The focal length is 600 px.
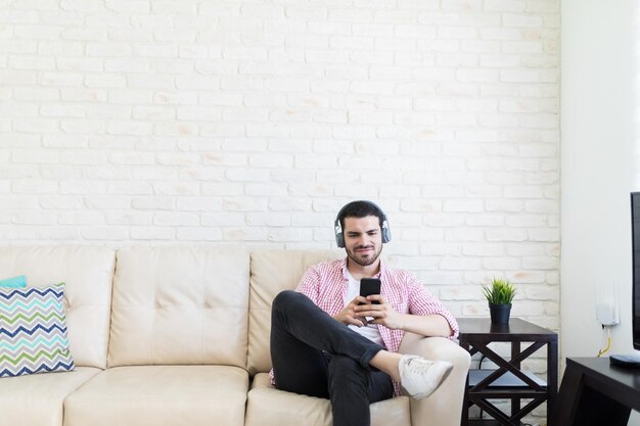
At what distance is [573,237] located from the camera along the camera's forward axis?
9.69 ft

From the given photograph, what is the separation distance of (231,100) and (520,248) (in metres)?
1.66

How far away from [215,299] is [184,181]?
0.67m

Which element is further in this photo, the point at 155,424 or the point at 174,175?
the point at 174,175

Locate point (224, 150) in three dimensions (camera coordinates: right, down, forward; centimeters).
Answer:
(-48, -31, 300)

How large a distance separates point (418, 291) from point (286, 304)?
61 cm

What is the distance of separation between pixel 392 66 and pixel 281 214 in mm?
938

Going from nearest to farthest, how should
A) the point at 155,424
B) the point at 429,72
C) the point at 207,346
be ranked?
1. the point at 155,424
2. the point at 207,346
3. the point at 429,72

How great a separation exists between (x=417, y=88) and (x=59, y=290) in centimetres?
195

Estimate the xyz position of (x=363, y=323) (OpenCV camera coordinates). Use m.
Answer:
(0.17, 0.42, 2.28)

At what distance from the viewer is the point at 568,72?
3.00 meters

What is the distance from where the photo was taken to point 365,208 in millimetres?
2498

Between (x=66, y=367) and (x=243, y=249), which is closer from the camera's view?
(x=66, y=367)

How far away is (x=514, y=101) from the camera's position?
307cm

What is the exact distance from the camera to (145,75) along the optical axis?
2.99 metres

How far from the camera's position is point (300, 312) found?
214cm

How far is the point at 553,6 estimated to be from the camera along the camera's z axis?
310 centimetres

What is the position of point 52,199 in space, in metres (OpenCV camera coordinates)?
(-1.32, -0.07, 2.96)

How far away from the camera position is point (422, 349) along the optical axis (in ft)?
7.14

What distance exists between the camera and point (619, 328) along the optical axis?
256 cm

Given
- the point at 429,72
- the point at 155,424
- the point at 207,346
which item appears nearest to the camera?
the point at 155,424

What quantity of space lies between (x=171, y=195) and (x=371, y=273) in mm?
1107

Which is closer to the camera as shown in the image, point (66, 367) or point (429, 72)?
point (66, 367)
